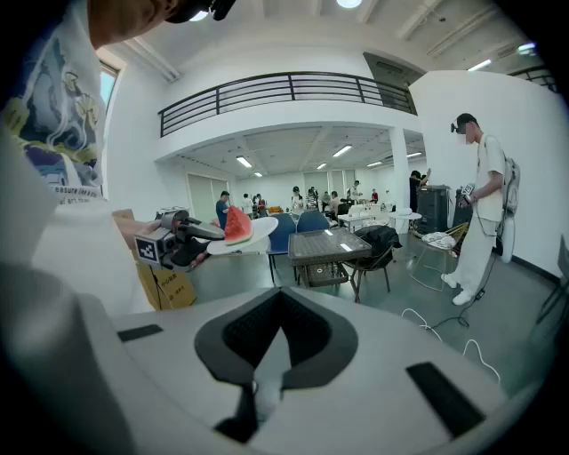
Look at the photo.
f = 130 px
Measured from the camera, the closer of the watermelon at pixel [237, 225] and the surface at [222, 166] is the watermelon at pixel [237, 225].
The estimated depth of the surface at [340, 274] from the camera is 4.0 feet.
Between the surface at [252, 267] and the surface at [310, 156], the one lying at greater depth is the surface at [310, 156].
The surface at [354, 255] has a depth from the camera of 2.9 feet.
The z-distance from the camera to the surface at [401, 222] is 8.2 feet.
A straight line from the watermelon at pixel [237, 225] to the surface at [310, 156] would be 17.9 feet long.
